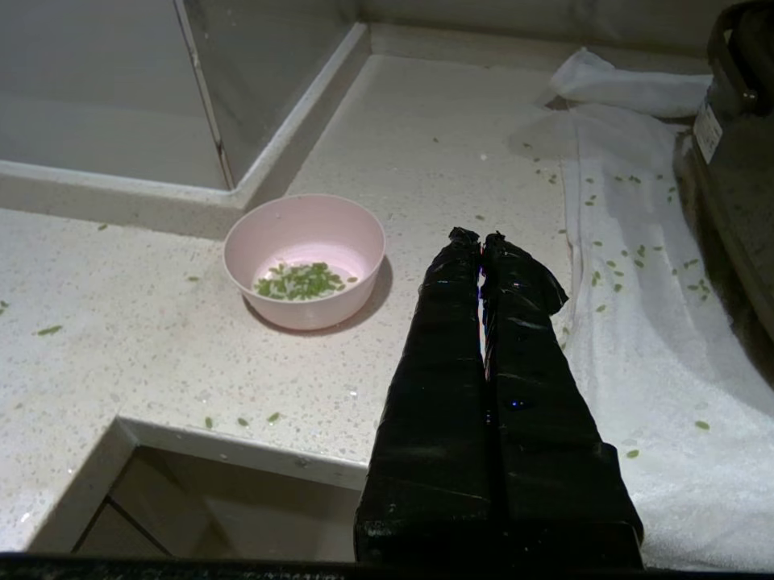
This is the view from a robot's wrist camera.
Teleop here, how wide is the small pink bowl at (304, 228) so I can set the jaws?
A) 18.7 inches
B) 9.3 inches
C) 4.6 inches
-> C) 4.6 inches
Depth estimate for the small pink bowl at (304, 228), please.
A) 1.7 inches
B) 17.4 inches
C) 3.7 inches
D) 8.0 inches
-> B) 17.4 inches
